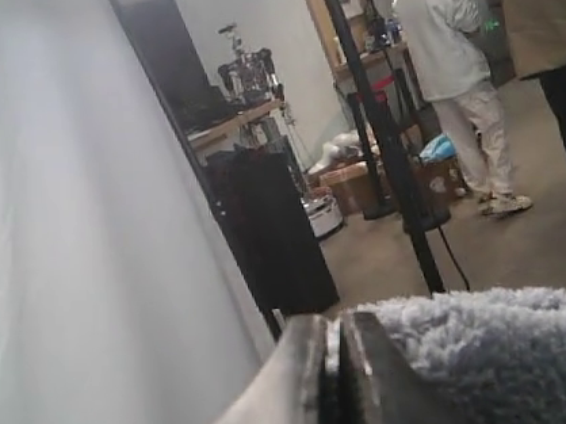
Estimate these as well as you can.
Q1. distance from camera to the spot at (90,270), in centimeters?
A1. Around 111.4 centimetres

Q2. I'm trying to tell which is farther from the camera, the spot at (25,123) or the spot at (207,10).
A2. The spot at (207,10)

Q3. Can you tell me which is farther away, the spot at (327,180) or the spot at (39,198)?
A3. The spot at (327,180)

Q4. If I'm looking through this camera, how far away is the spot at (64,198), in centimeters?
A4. Around 110.7 centimetres

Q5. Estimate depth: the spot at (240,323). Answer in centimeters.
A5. Around 132.4 centimetres

